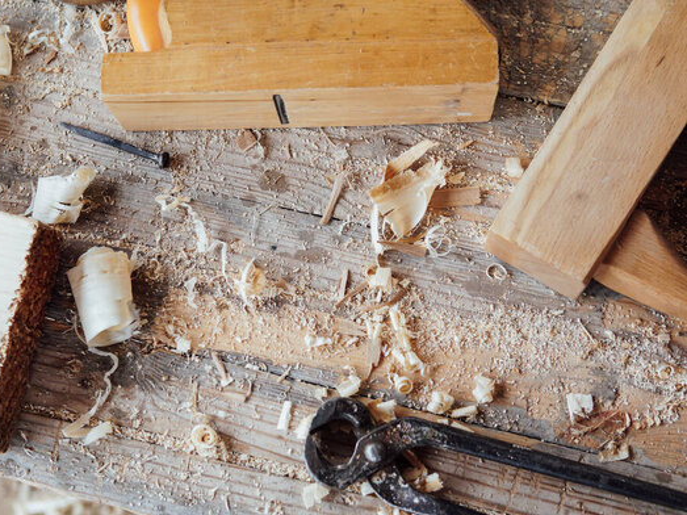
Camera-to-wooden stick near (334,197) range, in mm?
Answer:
About 581 millimetres.
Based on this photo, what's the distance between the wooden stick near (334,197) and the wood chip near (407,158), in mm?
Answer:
About 49 millimetres.
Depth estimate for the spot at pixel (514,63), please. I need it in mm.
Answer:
About 593 millimetres.
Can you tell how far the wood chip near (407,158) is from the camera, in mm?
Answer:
About 579 millimetres.
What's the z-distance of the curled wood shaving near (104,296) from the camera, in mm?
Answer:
About 554 millimetres.
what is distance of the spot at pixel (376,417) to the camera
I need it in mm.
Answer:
About 549 millimetres.
